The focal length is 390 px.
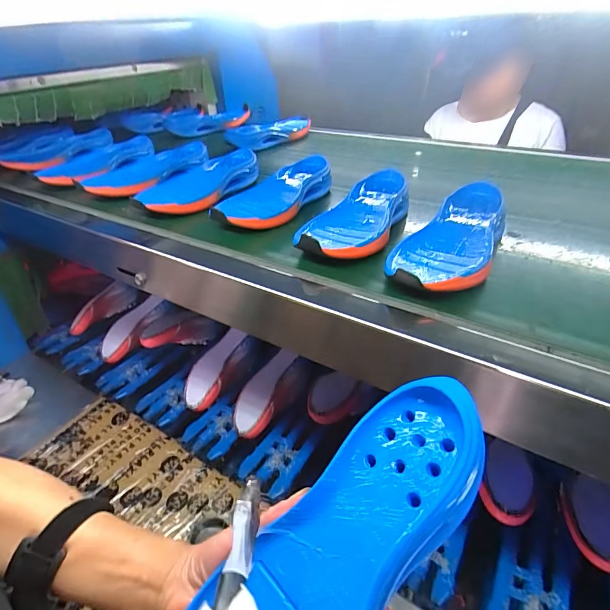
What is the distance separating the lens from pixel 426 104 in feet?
3.68

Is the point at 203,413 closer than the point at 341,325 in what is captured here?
No

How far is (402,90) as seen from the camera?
3.446ft

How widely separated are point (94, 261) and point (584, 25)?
112.6 centimetres

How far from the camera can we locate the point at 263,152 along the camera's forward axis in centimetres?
86.8

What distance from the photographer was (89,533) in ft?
1.00

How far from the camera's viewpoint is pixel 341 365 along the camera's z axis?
42.4cm

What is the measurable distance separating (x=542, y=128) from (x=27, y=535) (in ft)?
4.49

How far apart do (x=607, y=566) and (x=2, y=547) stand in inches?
24.80

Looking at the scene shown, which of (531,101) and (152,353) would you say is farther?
(531,101)

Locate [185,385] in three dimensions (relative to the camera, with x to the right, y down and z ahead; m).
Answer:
(-0.257, 0.172, 0.843)

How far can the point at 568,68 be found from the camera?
975mm

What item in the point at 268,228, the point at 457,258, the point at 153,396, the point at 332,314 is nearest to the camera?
the point at 332,314

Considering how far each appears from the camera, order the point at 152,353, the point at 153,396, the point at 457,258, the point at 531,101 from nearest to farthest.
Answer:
the point at 457,258
the point at 153,396
the point at 152,353
the point at 531,101

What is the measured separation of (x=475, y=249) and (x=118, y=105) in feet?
3.23

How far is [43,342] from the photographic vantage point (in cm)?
99.2

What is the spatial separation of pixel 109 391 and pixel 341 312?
2.276 ft

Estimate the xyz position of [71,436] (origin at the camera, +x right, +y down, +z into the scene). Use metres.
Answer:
(-0.433, 0.244, 0.727)

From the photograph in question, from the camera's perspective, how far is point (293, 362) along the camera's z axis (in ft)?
2.61

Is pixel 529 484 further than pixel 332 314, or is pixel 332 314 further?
pixel 529 484

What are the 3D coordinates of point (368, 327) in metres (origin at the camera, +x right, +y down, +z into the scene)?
(0.059, 0.021, 0.368)

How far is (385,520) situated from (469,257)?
0.29 m

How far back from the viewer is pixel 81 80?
0.89 meters
